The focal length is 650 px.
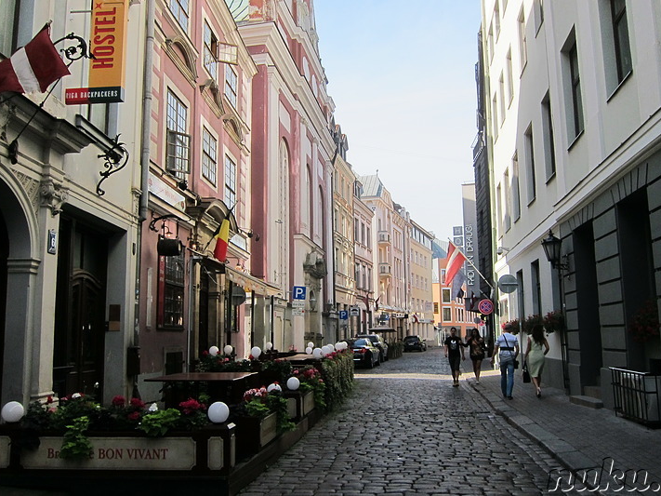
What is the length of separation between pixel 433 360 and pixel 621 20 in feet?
95.9

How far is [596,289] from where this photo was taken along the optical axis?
43.7ft

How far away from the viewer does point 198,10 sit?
1767 cm

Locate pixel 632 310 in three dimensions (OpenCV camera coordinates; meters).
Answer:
(4.98, 1.03, 10.54)

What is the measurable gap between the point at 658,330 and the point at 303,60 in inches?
1128

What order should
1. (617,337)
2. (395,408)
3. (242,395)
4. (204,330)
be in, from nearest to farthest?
(242,395), (617,337), (395,408), (204,330)

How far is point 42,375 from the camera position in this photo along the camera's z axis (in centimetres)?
904

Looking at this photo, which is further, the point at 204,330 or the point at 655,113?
the point at 204,330

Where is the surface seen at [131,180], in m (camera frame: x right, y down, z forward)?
(-3.99, -1.34, 13.03)

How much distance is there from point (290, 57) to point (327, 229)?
1295cm

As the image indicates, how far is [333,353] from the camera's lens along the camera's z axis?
14869 mm

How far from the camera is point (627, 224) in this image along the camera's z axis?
35.5ft

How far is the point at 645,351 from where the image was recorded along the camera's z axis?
1039 centimetres

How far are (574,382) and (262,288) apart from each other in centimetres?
1091

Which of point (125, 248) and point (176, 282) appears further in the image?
point (176, 282)

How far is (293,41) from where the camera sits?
109 ft

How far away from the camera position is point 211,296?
18507mm

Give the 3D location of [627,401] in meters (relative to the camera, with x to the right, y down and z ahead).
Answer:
(4.53, 2.34, 9.78)

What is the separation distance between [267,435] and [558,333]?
9.98 m

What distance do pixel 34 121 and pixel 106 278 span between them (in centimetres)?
444

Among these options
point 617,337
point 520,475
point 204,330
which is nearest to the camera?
point 520,475

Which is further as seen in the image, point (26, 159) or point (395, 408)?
point (395, 408)

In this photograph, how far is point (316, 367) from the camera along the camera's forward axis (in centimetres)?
1287
